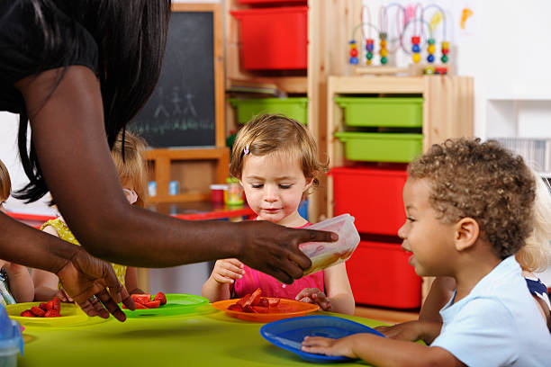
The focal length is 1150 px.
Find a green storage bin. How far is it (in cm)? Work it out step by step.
Location: (383, 111)
Opposite edges: (335, 101), (422, 113)
Apparent size = √((422 - 335)² + (113 - 101)²) = 88 px
Physical size ≈ 34.2 cm
Distance = focal length × physical size / apparent size = 1150 × 34.2 / 88 = 446.9 cm
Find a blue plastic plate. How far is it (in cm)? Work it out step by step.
Location: (311, 328)
Opposite edges: (261, 335), (382, 334)
Apparent size = √((382 - 261)² + (335 - 334)²) = 121 px
Physical size ≈ 22.0 cm
Distance = focal length × physical size / apparent size = 1150 × 22.0 / 121 = 209.1 cm
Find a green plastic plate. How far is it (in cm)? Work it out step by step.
Location: (172, 306)
Opposite edges: (126, 315), (208, 299)
Apparent size = √((208 - 126)² + (315 - 299)²) = 84 px
Physical size ≈ 17.2 cm
Distance = focal length × physical size / apparent size = 1150 × 17.2 / 84 = 235.5 cm
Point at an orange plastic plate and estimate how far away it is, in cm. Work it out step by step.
Location: (275, 312)
Opposite edges: (214, 308), (319, 308)
Apparent size = 319 - 214 = 105 px
Physical size ≈ 20.8 cm
Distance = focal length × physical size / apparent size = 1150 × 20.8 / 105 = 227.8 cm
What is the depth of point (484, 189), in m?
1.945
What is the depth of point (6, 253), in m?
2.033
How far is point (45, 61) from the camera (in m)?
1.755
